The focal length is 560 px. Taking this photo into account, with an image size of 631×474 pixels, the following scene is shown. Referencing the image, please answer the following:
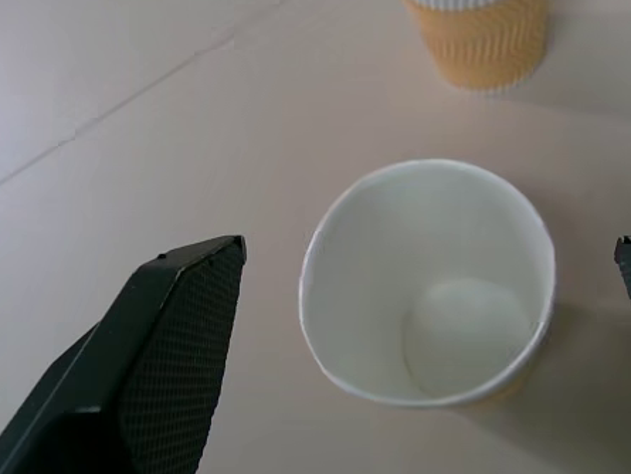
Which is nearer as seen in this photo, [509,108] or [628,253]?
[628,253]

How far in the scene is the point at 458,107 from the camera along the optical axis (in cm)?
28.4

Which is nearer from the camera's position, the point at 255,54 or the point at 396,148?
the point at 396,148

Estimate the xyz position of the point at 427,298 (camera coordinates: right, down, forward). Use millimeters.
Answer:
(50, 27, 245)

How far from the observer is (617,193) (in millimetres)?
231

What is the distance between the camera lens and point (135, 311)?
0.072 meters

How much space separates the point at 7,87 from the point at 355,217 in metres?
0.418

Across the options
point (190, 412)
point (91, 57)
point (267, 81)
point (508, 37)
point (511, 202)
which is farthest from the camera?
point (91, 57)

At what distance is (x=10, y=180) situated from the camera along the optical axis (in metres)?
0.426

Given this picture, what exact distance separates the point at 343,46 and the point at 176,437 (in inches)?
11.86

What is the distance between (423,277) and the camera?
23.6 centimetres

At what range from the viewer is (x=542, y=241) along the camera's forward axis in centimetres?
16.8

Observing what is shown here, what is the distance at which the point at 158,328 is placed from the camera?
6.9 centimetres

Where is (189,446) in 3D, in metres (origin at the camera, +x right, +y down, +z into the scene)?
(-0.017, 0.029, 0.080)

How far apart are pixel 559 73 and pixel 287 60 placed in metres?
0.168

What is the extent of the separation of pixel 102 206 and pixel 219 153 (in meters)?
0.088

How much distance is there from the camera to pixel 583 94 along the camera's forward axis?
0.258 metres

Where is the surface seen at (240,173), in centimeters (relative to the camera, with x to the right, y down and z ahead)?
(-4.3, -3.7, 33.3)

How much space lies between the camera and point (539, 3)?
0.230 metres

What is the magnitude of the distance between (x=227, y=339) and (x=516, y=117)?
219mm

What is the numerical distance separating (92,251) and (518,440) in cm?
27.1

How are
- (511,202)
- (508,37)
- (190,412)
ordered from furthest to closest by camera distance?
(508,37) → (511,202) → (190,412)
